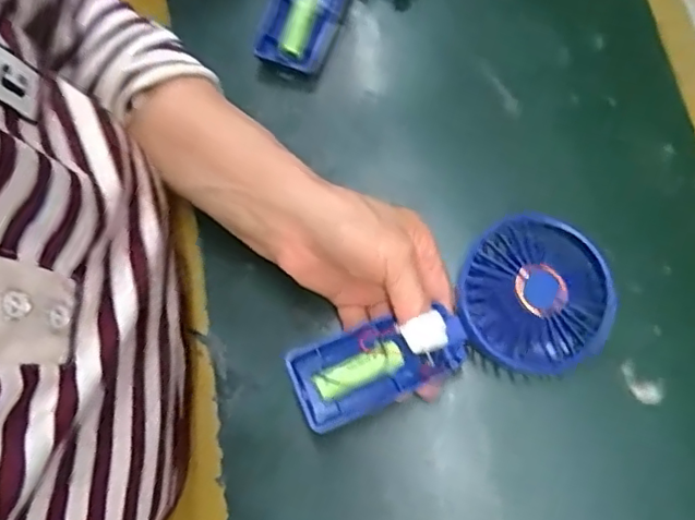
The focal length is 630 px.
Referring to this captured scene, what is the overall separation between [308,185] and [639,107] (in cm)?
23.8

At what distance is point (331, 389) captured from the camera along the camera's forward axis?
33.5 centimetres

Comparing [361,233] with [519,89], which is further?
[519,89]

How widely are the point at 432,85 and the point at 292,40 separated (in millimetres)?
105

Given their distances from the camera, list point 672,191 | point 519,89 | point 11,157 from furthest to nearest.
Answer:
1. point 519,89
2. point 672,191
3. point 11,157

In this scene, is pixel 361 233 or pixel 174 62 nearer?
pixel 361 233

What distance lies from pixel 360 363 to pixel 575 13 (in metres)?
0.292

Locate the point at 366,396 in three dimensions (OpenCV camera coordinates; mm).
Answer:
(10, 74, 339)

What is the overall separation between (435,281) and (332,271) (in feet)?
0.198

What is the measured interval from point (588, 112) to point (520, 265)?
146 millimetres

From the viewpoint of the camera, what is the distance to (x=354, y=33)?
1.548 ft

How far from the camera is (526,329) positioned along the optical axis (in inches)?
13.39

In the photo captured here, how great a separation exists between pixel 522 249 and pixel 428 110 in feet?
0.558

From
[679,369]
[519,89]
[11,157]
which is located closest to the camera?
[11,157]

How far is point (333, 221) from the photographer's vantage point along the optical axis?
32.5 cm

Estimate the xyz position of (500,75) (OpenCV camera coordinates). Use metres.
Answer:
(0.108, -0.129, 0.438)

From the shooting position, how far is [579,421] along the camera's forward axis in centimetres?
35.9

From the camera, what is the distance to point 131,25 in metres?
0.387

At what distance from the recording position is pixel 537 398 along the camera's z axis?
368 millimetres

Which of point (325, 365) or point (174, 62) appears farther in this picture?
point (174, 62)

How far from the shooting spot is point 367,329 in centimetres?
34.6

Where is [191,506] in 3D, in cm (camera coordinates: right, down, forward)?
(-8.9, 14.2, 36.8)

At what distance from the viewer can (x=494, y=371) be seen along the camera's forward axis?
1.229 ft
